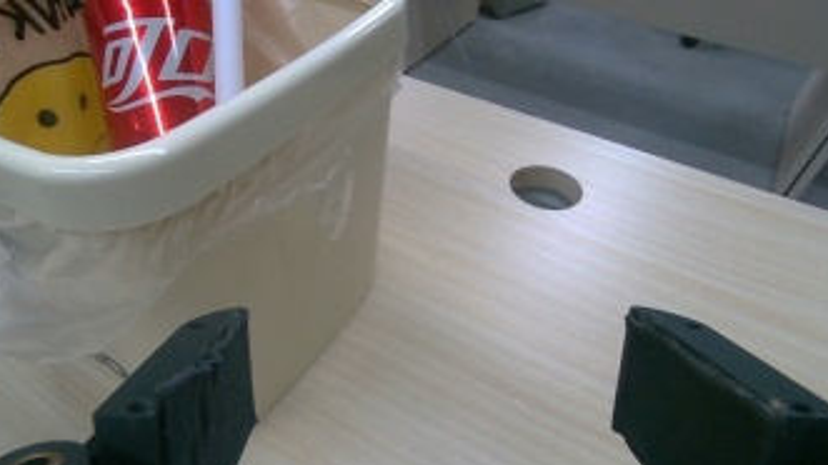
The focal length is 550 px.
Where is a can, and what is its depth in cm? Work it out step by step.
Location: (148, 33)
Edge pixels: (97, 76), (210, 53)
Apparent span = sqrt((210 - 97)^2 + (76 - 53)^2) = 115 px
Real span ≈ 4.8 cm
Depth = focal length * real span / apparent span = 550 * 4.8 / 115 = 23.0 cm
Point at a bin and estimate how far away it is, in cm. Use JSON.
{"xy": [221, 216], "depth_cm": 16.2}
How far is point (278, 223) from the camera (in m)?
0.189
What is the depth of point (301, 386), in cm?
26.4
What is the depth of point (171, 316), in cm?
17.0
